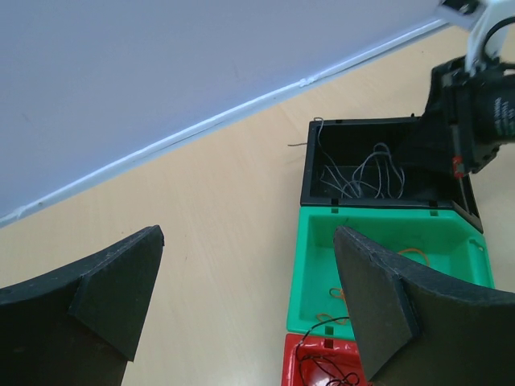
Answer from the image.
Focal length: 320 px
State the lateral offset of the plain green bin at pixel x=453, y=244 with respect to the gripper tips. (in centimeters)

That's 19.7 centimeters right.

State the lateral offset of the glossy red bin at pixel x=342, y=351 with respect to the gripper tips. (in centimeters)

That's 6.9 centimeters right.

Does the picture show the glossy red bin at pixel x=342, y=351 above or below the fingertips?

The glossy red bin at pixel x=342, y=351 appears below the fingertips in the picture.

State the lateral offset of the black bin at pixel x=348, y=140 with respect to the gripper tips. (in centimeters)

That's 11.4 centimeters right.

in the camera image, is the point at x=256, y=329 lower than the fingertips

Yes.

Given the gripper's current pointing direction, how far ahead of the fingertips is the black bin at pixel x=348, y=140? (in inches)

Approx. 8.4 inches.

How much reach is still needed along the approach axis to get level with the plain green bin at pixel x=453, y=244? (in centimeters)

7.5 centimeters along the approach axis.

